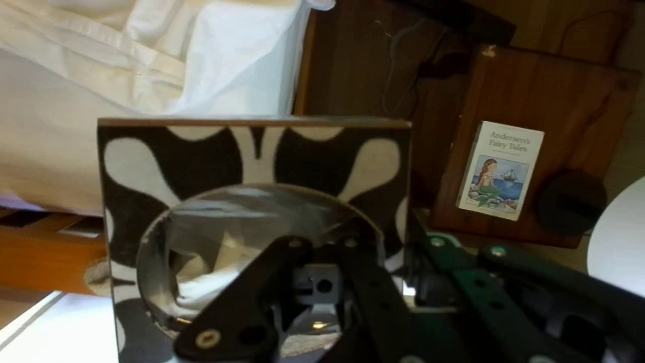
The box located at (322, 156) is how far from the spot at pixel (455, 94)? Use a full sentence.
The vector from the spot at pixel (455, 94) to the box located at (322, 156) has a length of 1286 mm.
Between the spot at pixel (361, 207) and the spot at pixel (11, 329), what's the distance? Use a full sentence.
A string stretched from the spot at pixel (361, 207) to the spot at pixel (11, 329) would measure 545 mm.
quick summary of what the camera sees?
A dark gripper in front of a black and white patterned panel with a round opening, with white bedding at upper left and a fairy tale book on a wooden surface at right.
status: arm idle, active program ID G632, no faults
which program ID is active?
G632
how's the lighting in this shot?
uneven, bright patches and dark shadows
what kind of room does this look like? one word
bedroom
